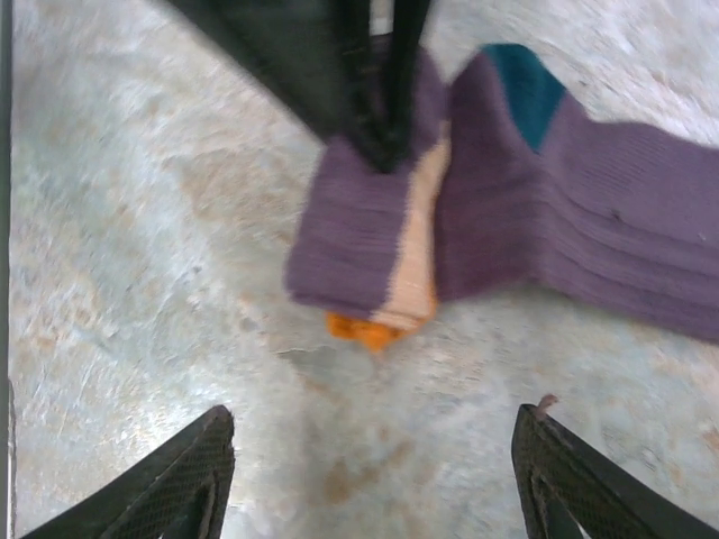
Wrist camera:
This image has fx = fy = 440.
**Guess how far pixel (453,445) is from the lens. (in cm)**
about 14.0 cm

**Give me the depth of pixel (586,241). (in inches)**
about 6.3 in

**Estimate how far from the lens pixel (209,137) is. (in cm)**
about 17.6 cm

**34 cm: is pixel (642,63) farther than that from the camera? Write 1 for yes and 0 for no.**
0

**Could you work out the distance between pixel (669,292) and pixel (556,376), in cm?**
about 5.5 cm

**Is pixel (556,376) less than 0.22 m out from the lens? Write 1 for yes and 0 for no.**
1

